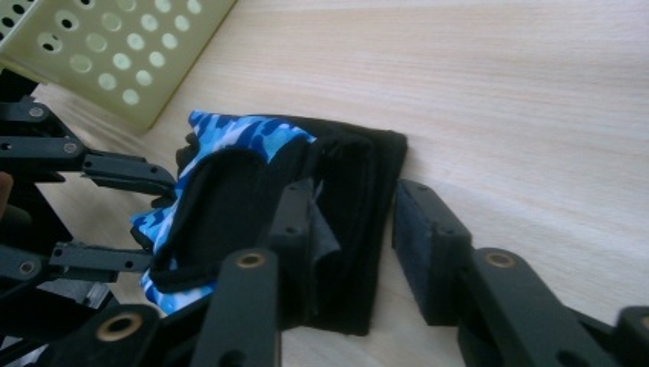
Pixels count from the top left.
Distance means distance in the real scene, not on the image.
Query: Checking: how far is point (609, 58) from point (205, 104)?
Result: Around 0.192 m
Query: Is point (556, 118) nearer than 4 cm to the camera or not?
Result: No
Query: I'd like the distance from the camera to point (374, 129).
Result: Around 0.123 m
